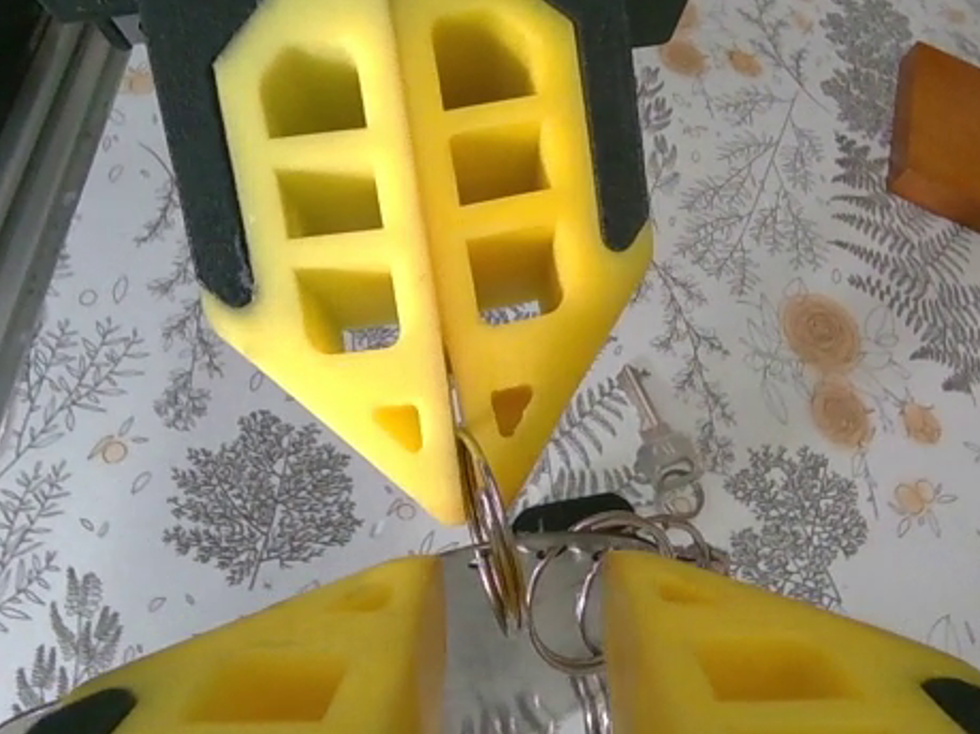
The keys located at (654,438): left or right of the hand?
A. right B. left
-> A
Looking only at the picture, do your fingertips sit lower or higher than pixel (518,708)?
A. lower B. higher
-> B
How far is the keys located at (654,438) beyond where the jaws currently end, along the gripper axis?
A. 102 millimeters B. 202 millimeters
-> B
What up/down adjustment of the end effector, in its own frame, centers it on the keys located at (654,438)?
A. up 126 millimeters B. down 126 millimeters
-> B
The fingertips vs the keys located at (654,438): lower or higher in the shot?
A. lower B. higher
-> A
